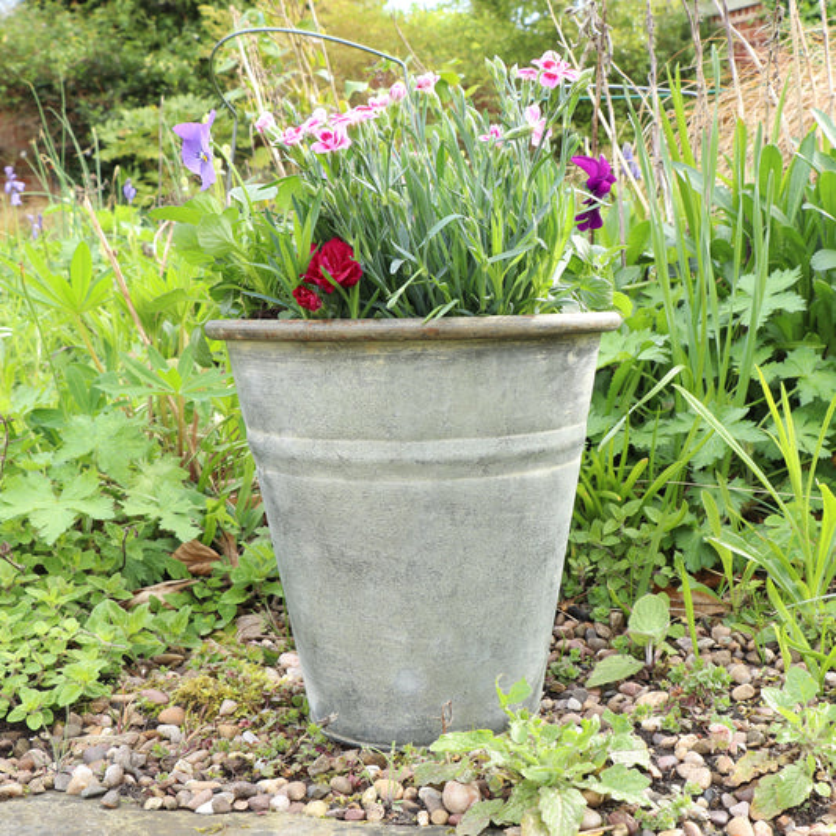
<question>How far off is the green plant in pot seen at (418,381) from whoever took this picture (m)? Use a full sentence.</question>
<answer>The green plant in pot seen at (418,381) is at a depth of 0.812 m.</answer>
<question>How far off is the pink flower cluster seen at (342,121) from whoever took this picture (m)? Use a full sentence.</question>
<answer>The pink flower cluster seen at (342,121) is at a depth of 0.807 m.</answer>
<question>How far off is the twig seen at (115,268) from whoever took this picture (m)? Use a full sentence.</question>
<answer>The twig seen at (115,268) is at a depth of 1.124 m.</answer>
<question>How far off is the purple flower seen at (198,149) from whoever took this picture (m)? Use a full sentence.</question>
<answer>The purple flower seen at (198,149) is at a depth of 0.906 m.</answer>
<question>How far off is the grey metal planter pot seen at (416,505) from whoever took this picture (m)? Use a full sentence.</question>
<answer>The grey metal planter pot seen at (416,505) is at a depth of 0.833 m.</answer>
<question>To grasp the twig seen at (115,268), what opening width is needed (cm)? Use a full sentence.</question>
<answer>The physical width of the twig seen at (115,268) comes out to 0.6 cm.</answer>
